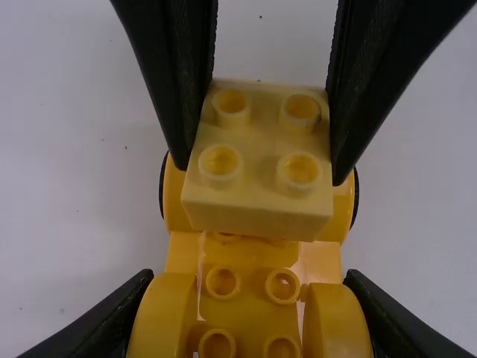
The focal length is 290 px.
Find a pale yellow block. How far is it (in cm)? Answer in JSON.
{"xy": [250, 198], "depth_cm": 6.6}
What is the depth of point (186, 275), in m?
0.081
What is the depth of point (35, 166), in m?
0.116
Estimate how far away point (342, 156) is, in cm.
6.5
